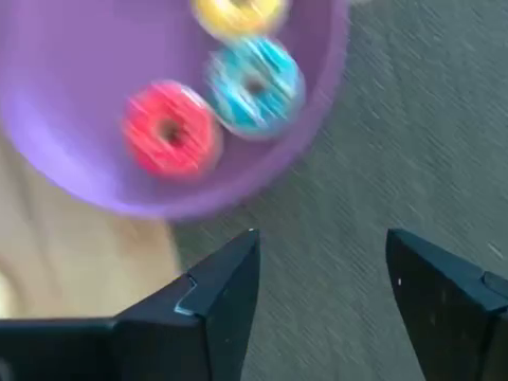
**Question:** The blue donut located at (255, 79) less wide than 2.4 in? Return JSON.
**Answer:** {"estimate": true}

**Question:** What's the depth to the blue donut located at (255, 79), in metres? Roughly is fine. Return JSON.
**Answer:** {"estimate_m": 0.17}

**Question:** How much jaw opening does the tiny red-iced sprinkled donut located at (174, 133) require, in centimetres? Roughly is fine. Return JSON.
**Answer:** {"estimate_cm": 4}

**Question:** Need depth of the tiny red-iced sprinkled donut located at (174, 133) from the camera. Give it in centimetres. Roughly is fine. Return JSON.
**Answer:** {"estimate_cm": 18}

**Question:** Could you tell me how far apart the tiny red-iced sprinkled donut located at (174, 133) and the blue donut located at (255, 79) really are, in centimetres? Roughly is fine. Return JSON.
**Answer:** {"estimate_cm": 5}

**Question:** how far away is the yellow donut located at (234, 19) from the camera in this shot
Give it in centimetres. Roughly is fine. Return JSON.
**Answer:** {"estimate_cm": 18}

